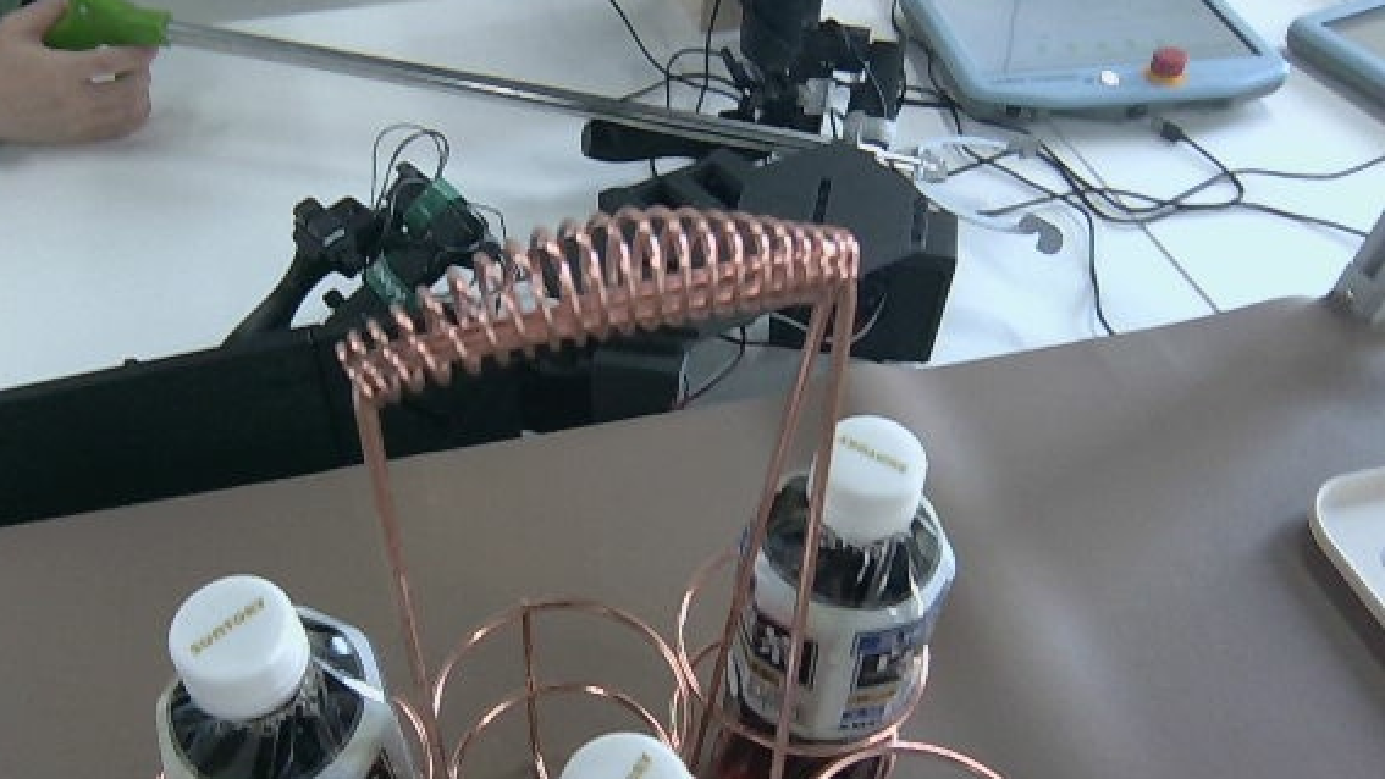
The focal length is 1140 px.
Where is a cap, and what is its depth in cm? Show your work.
Pixel: (238, 636)
Opposite edges: (207, 585), (270, 709)
Span in the image = sqrt((270 - 207)^2 + (709 - 585)^2) = 139 px
True span ≈ 3.4 cm
Depth = focal length * true span / span in the image = 1140 * 3.4 / 139 = 27.9 cm
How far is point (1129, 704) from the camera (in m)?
0.508
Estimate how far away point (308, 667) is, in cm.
28.7
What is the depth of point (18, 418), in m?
0.563
